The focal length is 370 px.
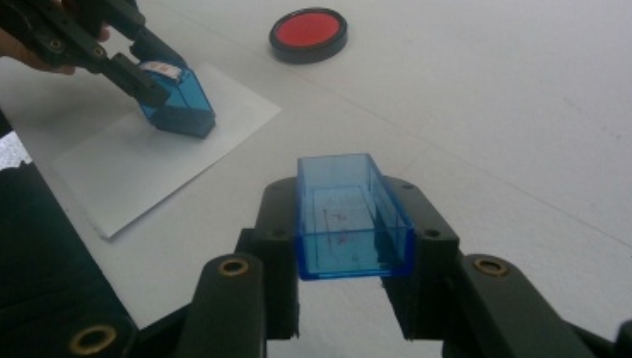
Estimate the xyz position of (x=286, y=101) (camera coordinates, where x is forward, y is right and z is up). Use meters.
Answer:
(0.288, -0.023, 0.060)

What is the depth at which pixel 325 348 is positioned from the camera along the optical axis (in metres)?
0.173

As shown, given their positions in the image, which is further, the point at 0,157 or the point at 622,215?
the point at 0,157

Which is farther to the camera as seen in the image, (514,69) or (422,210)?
(514,69)

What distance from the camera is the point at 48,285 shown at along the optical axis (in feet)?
0.712

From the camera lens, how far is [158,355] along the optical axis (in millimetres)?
62

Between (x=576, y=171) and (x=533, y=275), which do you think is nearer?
(x=533, y=275)

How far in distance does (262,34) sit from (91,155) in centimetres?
18.6

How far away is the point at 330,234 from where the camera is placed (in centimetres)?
8.0

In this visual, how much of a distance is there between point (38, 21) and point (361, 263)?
239mm

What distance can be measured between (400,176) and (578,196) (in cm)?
9.5

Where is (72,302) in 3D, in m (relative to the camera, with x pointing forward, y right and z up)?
(0.209, -0.142, -0.072)

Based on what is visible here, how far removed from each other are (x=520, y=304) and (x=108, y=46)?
434mm

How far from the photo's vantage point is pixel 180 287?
0.201 metres

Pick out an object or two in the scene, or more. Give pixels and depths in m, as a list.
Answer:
- dark sleeve (21, 265): 0.228 m
- stamp (178, 103): 0.255 m

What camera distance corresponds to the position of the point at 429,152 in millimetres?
238

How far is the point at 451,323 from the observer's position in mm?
75

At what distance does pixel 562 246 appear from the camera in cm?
18.9
